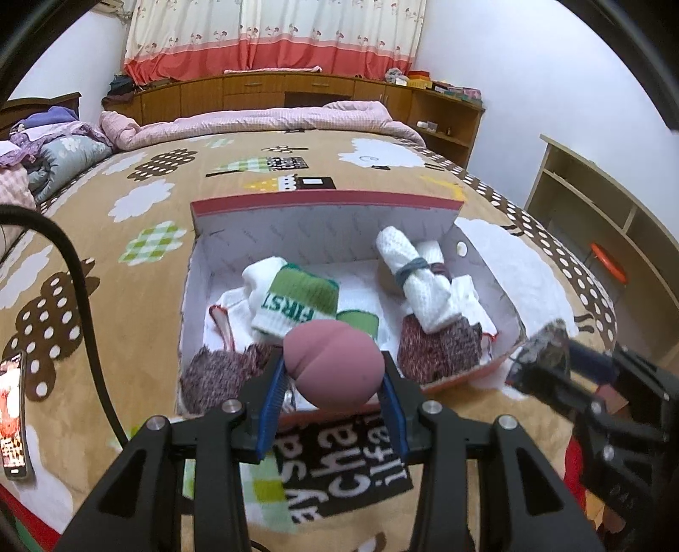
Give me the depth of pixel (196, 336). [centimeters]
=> 18.8 centimeters
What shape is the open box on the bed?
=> The box is rectangular.
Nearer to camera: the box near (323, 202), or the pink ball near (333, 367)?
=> The pink ball
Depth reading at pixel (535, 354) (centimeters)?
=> 10.4 centimeters
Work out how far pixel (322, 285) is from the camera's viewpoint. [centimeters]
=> 17.6 centimeters
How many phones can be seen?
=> There is one phone.
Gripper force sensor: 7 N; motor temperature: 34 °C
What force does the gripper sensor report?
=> The gripper force sensor reports 7 N.
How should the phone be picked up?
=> Gently, by its edges.
